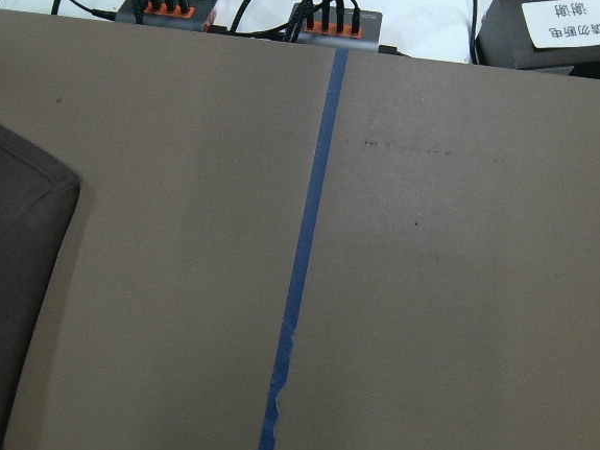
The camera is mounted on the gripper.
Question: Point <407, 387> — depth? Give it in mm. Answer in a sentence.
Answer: The camera sees point <407, 387> at a depth of 314 mm.

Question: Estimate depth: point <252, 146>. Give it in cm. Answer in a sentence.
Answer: The distance between the lens and point <252, 146> is 36.7 cm.

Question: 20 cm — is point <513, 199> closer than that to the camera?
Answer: No

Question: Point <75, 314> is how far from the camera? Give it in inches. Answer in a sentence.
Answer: The camera sees point <75, 314> at a depth of 13.3 in.

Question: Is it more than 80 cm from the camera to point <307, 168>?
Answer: No

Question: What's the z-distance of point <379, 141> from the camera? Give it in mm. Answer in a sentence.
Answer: Point <379, 141> has a depth from the camera of 363 mm.

